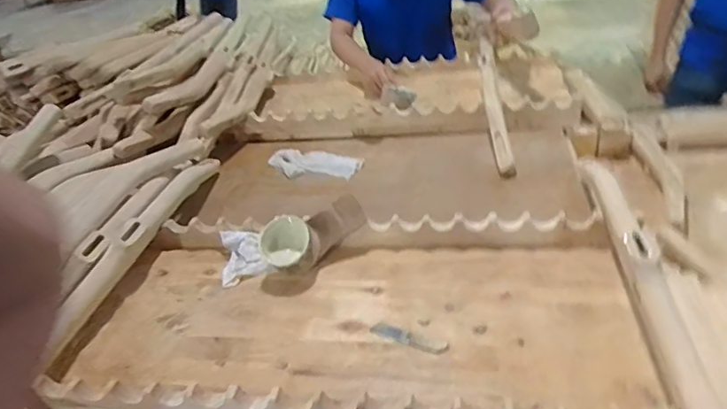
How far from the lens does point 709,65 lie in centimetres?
164.8

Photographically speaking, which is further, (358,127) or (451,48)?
(451,48)

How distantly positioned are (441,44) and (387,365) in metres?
1.141

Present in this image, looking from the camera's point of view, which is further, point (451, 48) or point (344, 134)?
point (451, 48)

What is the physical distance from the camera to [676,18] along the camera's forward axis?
67.43 inches

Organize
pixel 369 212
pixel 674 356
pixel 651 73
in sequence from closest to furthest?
pixel 674 356, pixel 369 212, pixel 651 73

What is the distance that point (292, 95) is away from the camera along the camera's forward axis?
1488 millimetres

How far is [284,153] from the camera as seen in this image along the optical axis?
1.168 metres

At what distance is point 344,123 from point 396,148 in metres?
0.155

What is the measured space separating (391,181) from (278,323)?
1.367 ft

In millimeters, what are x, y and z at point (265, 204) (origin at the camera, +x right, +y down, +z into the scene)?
(-196, 1, 1031)

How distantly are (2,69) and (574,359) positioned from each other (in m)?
1.277

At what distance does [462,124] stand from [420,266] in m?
0.488

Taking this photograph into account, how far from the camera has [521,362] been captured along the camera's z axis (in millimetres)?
619

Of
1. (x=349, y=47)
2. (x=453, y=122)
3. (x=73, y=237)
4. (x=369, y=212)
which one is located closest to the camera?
(x=73, y=237)

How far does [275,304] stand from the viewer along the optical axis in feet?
2.461

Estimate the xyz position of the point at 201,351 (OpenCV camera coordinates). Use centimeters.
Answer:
(-21.4, 19.4, 68.5)

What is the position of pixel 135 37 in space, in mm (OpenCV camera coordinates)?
(-620, -455, 1403)

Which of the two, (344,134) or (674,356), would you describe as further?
(344,134)

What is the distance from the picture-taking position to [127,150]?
1.054 meters

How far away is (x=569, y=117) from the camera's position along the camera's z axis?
1.142 metres

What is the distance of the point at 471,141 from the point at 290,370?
2.173 feet

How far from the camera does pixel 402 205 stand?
38.55 inches
